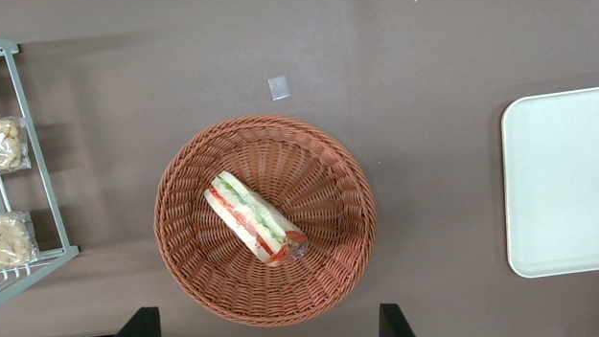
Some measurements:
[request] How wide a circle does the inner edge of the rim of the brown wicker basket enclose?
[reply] 0.276 m.
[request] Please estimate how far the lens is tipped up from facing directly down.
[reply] 9 degrees.
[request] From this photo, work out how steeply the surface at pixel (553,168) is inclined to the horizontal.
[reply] 0 degrees.
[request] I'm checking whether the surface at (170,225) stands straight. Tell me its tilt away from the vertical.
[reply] 31 degrees.
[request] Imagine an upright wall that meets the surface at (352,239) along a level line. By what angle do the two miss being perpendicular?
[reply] 58 degrees.
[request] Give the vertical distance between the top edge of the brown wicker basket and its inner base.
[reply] 0.047 m.
